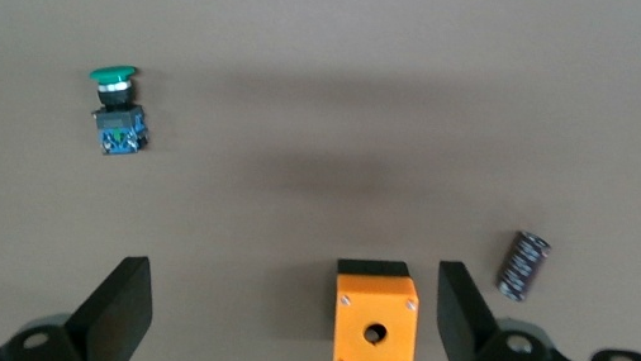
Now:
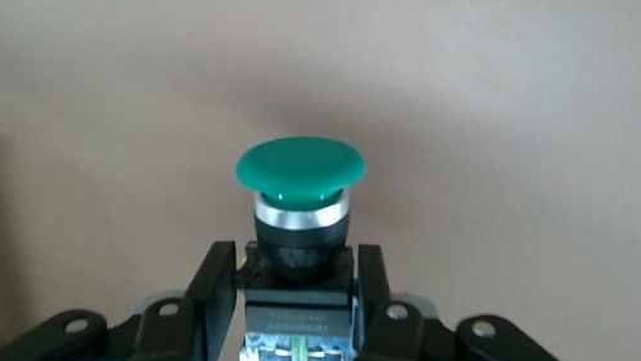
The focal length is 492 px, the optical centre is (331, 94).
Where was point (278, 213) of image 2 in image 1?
moved
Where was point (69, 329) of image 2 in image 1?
on the gripper
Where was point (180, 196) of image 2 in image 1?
out of view
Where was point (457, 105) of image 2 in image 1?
out of view
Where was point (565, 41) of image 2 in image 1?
out of view
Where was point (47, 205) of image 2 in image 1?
out of view
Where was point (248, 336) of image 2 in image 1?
moved
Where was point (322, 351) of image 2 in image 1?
moved
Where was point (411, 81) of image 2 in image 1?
out of view
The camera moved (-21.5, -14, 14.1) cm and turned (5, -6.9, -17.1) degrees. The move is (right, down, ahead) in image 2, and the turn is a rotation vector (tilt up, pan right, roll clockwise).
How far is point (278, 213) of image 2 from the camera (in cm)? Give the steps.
Same point in image 1: it moved, so can't triangulate
Depth ≈ 13.6 cm
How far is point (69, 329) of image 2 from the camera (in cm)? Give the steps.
Same point in image 1: it moves with the camera, so can't triangulate
Depth ≈ 10.6 cm
